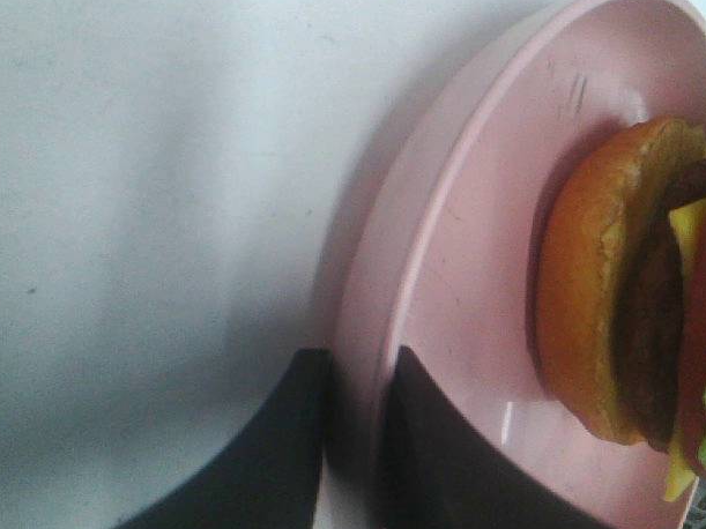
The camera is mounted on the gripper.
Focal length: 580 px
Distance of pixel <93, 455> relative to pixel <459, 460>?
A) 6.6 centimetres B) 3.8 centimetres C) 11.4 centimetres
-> A
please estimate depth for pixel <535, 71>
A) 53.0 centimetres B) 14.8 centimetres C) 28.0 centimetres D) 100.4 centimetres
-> B
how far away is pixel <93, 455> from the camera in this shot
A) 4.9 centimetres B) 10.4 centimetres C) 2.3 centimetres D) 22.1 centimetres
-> B
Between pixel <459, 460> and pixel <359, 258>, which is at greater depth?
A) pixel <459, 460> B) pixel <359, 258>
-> B
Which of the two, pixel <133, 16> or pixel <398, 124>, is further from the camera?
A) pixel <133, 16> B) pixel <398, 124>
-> B
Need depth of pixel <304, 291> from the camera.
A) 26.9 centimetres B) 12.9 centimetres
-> B
